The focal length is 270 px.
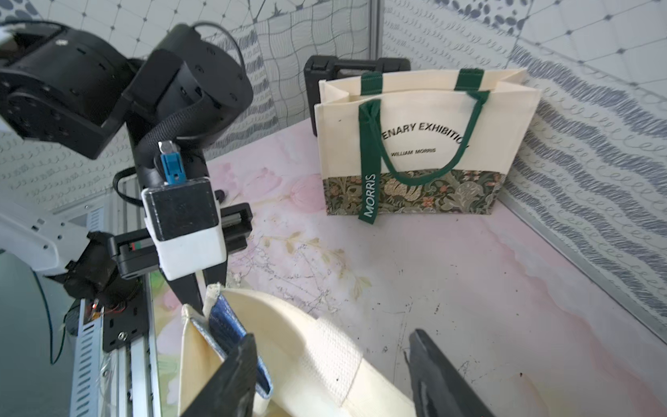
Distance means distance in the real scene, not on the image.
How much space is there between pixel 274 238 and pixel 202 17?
18.03 inches

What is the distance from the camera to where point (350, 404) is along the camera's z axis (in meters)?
0.17

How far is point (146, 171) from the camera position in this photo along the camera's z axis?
0.22 meters

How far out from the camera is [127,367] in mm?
454

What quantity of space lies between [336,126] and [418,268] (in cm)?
28.4

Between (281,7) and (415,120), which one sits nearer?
(415,120)

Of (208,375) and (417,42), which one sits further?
(417,42)

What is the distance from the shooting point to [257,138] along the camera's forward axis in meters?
0.80

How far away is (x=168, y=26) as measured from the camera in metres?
0.52

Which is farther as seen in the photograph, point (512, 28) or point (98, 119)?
point (512, 28)

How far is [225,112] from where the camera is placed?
0.20 meters

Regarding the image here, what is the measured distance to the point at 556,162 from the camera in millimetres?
473

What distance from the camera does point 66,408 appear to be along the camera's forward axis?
424 millimetres

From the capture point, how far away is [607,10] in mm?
337

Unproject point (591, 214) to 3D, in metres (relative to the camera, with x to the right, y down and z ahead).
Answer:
(0.437, 0.009, 0.461)

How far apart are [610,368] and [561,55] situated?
43.2 centimetres

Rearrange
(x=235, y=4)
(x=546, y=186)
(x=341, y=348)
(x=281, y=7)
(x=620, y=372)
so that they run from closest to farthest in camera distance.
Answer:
(x=341, y=348)
(x=620, y=372)
(x=546, y=186)
(x=235, y=4)
(x=281, y=7)

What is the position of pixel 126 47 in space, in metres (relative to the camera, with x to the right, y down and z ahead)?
(-0.411, -0.298, 0.513)

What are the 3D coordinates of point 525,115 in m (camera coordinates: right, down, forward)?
(0.294, -0.134, 0.409)

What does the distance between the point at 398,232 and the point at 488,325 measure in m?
0.21

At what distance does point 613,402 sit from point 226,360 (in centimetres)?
54.8

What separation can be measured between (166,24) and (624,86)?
768 mm

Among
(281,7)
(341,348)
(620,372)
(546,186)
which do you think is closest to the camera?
(341,348)
